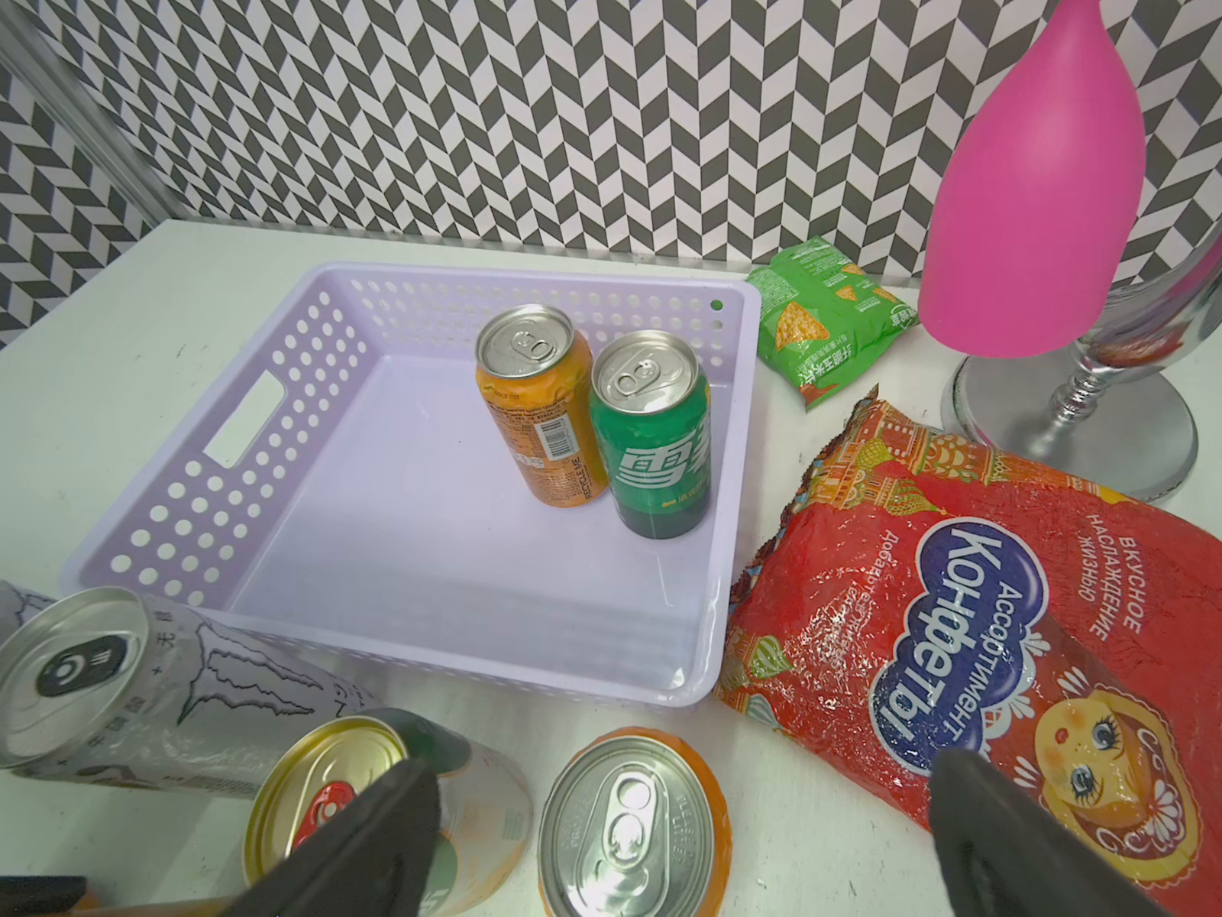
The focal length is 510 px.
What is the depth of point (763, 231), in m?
0.46
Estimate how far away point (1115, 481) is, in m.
0.32
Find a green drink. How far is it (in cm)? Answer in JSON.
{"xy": [653, 445], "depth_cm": 25.9}
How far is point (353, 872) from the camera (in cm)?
7.0
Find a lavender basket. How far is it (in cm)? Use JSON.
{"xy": [141, 548], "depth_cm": 29.9}
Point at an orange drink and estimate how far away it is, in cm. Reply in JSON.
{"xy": [542, 414], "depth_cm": 28.0}
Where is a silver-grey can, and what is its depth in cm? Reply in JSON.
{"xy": [141, 674], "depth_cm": 16.7}
